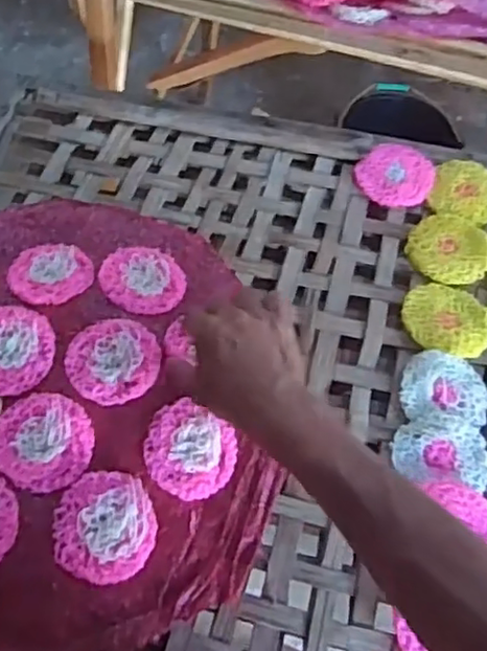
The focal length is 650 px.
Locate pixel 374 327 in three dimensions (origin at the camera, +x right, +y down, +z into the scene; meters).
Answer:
(0.120, -0.002, 0.640)

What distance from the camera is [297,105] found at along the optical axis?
1.895 meters

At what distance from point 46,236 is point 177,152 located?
0.579ft

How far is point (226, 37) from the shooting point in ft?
5.049

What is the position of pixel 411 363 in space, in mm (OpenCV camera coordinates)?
(147, 31, 618)

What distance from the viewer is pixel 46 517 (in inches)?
20.26

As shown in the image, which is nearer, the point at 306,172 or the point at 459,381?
the point at 459,381

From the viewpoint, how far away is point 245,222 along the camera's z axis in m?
0.680

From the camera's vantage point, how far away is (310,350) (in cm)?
62.3

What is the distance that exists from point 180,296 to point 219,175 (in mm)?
164

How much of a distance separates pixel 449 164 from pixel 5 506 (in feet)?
1.806

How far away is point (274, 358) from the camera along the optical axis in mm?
500

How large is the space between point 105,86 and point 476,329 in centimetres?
59.0

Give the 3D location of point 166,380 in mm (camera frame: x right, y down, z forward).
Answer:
(-68, 44, 560)

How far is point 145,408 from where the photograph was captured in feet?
1.830

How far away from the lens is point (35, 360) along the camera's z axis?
1.833 ft

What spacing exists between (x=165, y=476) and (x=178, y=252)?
0.221 metres

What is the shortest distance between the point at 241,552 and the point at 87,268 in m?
0.282

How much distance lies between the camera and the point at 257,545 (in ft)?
1.774
